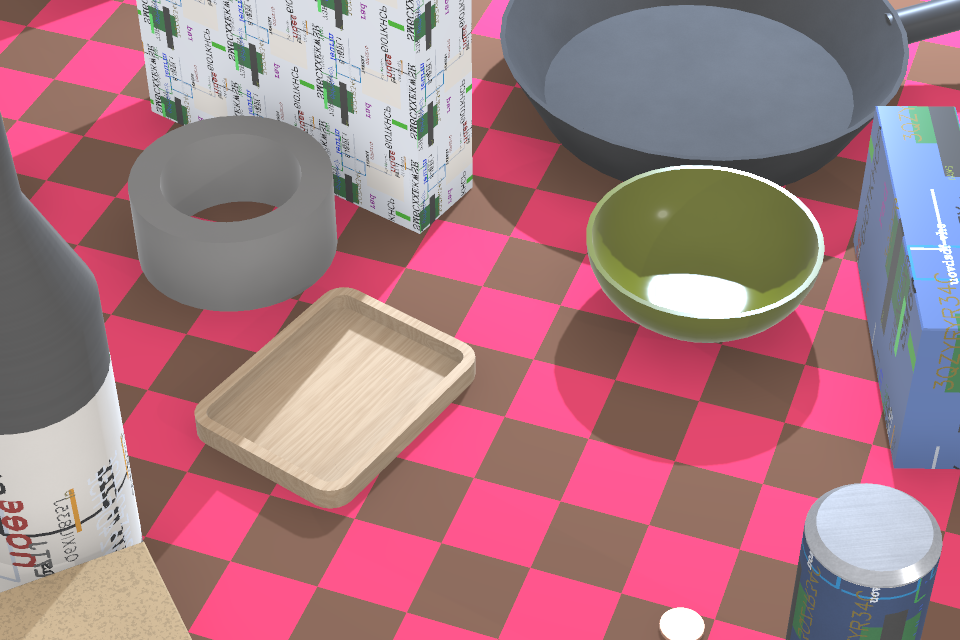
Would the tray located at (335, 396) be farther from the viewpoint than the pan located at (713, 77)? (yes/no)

no

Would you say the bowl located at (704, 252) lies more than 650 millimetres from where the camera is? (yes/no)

yes

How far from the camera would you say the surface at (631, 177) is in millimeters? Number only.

1127

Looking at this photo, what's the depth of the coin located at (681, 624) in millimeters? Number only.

900

